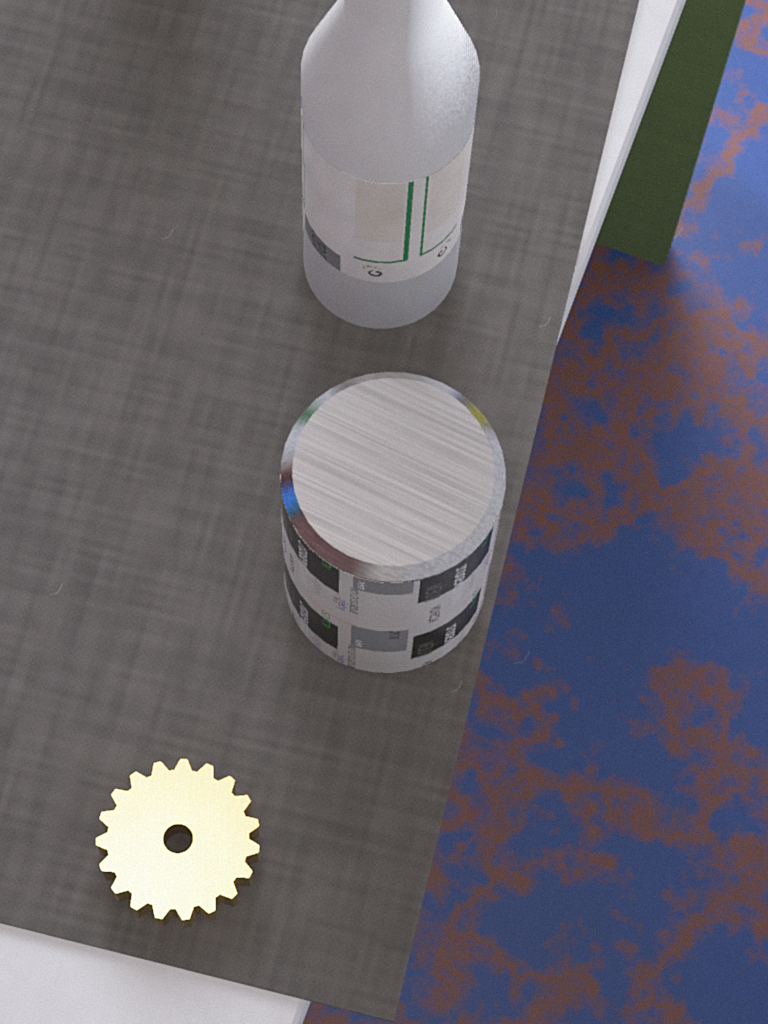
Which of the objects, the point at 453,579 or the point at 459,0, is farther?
the point at 459,0

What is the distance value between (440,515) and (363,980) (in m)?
0.173

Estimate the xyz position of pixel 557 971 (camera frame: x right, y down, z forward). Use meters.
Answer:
(0.121, 0.320, 1.630)

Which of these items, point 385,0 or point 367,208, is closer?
point 385,0

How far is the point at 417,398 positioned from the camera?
0.771 metres

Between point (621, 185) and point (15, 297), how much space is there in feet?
2.987

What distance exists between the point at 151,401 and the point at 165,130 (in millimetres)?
117

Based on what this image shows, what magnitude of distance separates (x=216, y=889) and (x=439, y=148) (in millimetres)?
264

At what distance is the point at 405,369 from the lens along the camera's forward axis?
2.937 ft

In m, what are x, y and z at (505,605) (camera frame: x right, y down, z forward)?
(0.090, 0.069, 1.725)

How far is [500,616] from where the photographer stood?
172.2 cm

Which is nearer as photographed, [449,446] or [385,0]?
[385,0]

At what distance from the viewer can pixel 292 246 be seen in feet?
2.994

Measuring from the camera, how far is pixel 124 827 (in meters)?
0.814

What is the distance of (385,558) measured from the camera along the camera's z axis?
2.464 ft

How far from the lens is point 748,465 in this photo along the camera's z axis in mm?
1769

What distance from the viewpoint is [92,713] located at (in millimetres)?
844
